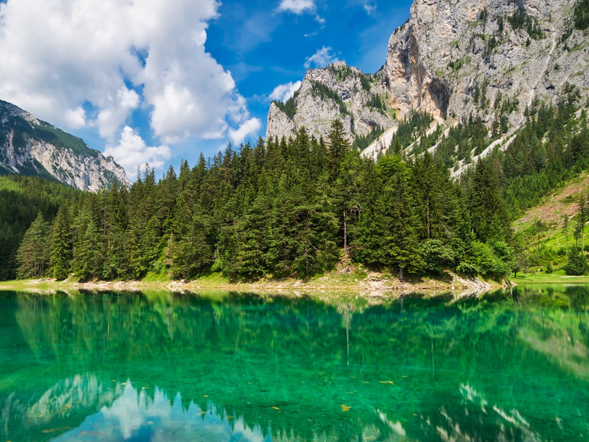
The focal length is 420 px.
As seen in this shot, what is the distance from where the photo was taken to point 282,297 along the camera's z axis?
44449 millimetres

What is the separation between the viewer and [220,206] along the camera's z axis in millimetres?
69680

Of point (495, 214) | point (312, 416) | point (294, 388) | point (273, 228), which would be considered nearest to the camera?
point (312, 416)

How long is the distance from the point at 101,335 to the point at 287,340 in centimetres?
962

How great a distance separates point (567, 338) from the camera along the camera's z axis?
21.7 m

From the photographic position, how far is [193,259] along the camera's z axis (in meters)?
65.2

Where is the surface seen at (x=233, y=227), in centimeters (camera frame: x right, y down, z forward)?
(-935, 104, 6234)

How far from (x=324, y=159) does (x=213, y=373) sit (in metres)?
61.5

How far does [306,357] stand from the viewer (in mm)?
15909

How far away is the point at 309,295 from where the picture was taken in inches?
1819

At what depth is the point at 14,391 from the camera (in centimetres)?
1048

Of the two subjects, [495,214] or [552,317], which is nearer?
[552,317]

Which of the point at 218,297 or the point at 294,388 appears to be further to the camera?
the point at 218,297

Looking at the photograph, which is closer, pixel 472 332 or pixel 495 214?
pixel 472 332

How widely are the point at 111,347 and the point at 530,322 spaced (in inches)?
920

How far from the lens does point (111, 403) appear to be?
32.9 ft

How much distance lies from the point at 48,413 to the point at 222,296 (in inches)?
1455

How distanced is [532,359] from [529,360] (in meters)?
0.35

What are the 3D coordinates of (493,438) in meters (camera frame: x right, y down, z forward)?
(3.65, 4.11, 8.72)

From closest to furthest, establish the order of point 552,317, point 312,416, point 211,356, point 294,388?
1. point 312,416
2. point 294,388
3. point 211,356
4. point 552,317

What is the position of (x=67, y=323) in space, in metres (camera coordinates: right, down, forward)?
(-14.14, 6.41, 24.46)

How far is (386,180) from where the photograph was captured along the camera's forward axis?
63.8 m

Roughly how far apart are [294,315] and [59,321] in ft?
51.0
